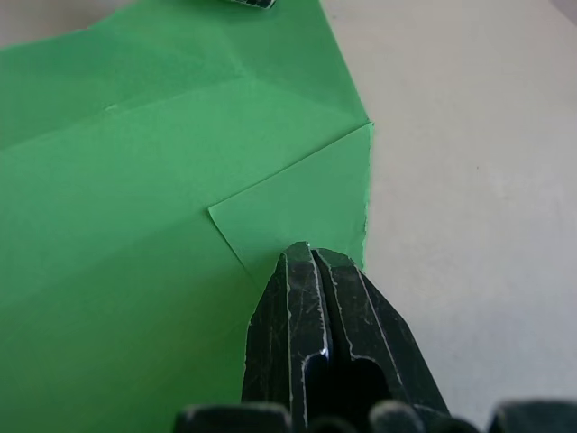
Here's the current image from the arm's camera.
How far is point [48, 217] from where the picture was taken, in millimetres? 98 millimetres
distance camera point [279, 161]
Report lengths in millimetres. 121 millimetres
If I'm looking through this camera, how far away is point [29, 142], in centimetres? 11.4 centimetres
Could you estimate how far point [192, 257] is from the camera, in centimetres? 10.1 centimetres
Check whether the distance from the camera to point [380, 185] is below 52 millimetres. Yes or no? no
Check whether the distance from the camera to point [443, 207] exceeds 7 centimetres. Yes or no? yes
